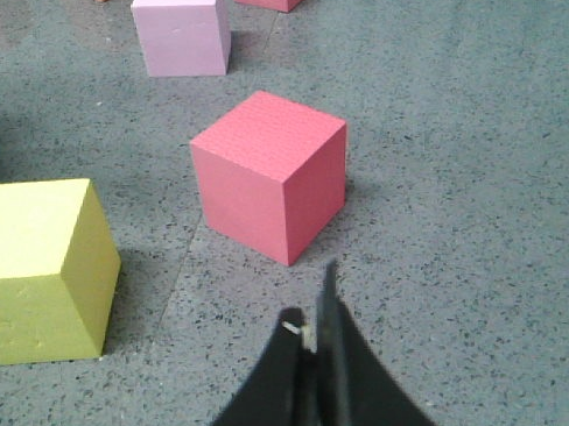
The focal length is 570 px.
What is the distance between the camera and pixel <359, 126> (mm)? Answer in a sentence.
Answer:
The distance between the lens and pixel <359, 126> is 406mm.
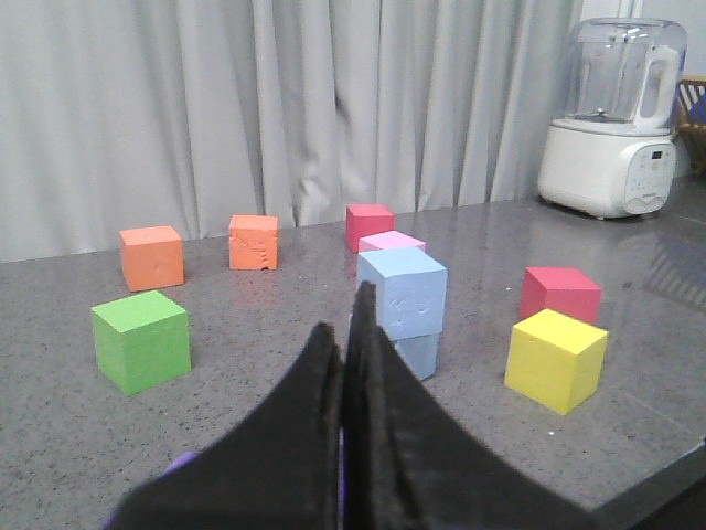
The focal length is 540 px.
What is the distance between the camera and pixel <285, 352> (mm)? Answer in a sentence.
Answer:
The distance between the lens and pixel <285, 352> is 541mm.
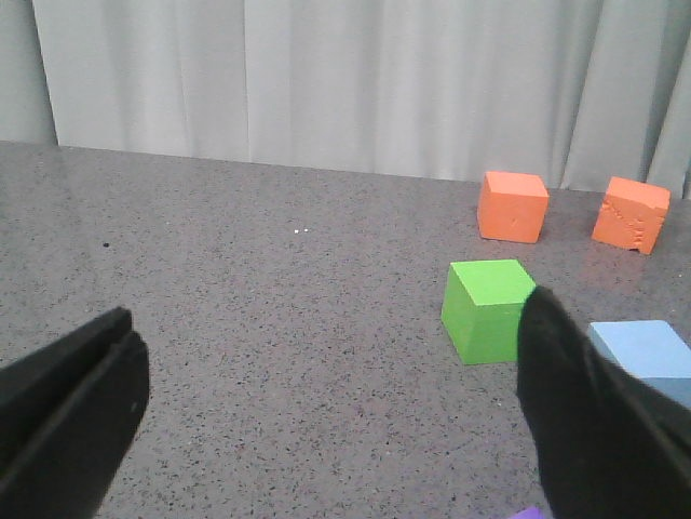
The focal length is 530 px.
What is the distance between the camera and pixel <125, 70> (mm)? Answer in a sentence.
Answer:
The distance between the lens and pixel <125, 70> is 725mm.
